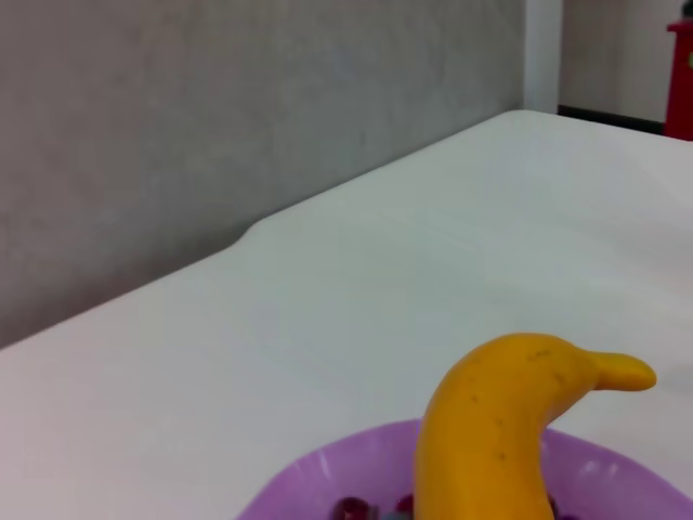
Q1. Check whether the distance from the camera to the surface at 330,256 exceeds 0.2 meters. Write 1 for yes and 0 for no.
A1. 1

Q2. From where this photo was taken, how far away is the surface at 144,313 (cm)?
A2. 52.6 centimeters

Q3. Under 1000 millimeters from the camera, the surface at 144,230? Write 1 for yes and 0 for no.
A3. 1

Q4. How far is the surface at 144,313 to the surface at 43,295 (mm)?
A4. 87 millimeters

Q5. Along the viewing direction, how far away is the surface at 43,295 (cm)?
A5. 54.0 centimeters

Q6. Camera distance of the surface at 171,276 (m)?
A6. 0.571 meters

